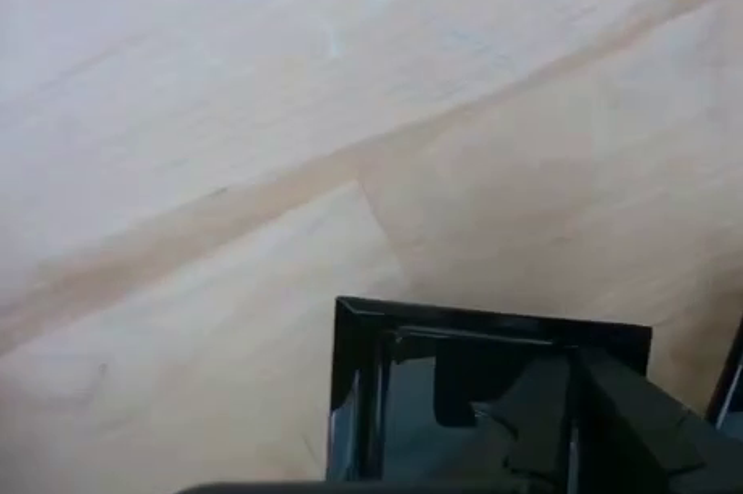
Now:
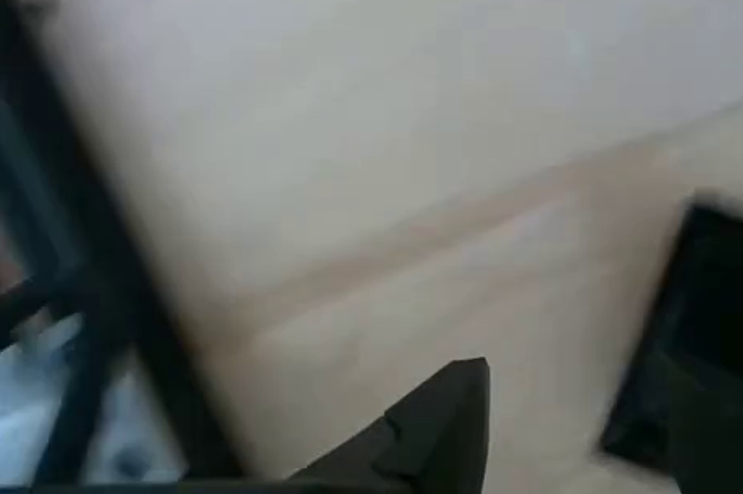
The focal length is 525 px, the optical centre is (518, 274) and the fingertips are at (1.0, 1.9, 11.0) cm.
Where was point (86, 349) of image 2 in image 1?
out of view
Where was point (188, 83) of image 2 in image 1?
out of view
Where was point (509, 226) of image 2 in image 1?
[281, 223]
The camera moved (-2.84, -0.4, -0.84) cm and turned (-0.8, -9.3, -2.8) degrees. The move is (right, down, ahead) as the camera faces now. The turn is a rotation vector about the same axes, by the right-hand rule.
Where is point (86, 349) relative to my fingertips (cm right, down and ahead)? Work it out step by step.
In image 1: out of view, so can't triangulate
Depth by eye ≈ 13.5 cm
Right of the camera ≈ -11.3 cm
Down from the camera ≈ 2.0 cm
From the fingertips = (right, down, depth) − fingertips = (-11.3, 2.0, 13.5) − (1.0, 1.9, 11.0) = (-12.3, 0.1, 2.5) cm
Would the fingertips close on that exact spot? no
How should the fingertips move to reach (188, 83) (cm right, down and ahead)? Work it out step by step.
In image 1: out of view, so can't triangulate
Depth by eye ≈ 13.8 cm
Right of the camera = (x − centre x) × depth / focal length = (188 − 518) × 13.8 / 525 = -8.7 cm
Down from the camera = (y − centre y) × depth / focal length = (83 − 274) × 13.8 / 525 = -5.0 cm
From the fingertips = (right, down, depth) − fingertips = (-8.7, -5.0, 13.8) − (1.0, 1.9, 11.0) = (-9.7, -6.9, 2.8) cm
Would the fingertips close on that exact spot? no
